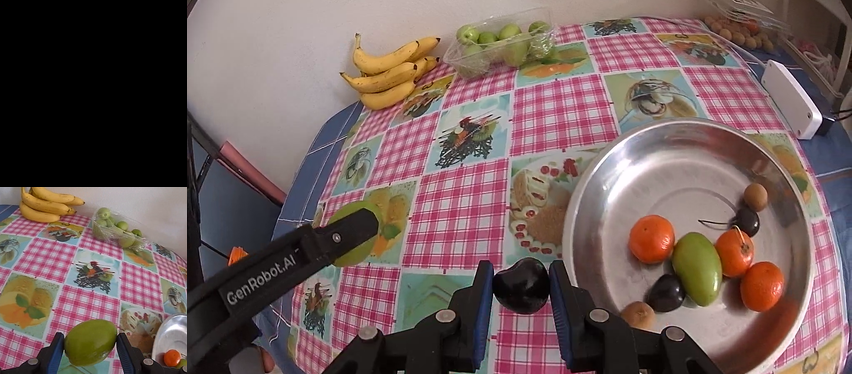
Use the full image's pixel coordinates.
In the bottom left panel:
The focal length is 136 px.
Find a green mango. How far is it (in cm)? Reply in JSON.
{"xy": [91, 343], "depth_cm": 9.6}
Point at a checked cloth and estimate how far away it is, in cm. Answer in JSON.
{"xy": [42, 254], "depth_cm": 29.7}
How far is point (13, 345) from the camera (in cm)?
19.0
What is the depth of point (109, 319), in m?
0.255
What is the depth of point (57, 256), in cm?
30.2
